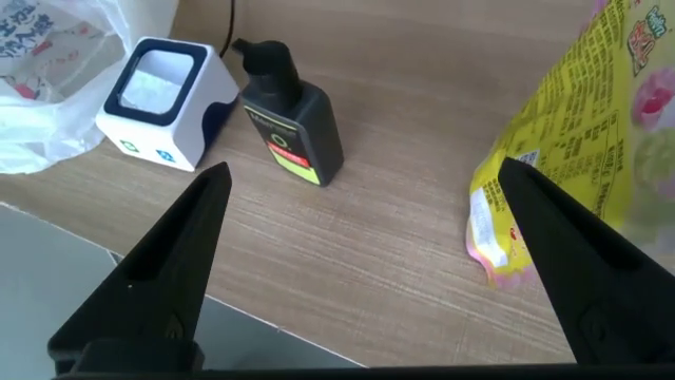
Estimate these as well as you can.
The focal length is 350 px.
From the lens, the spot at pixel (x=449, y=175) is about 31 cm away.
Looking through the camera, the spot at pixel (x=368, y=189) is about 31 cm away.
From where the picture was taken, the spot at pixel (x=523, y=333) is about 25 cm away.
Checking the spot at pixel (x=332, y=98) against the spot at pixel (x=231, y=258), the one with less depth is the spot at pixel (x=231, y=258).
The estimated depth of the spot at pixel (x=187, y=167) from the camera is 34 cm.
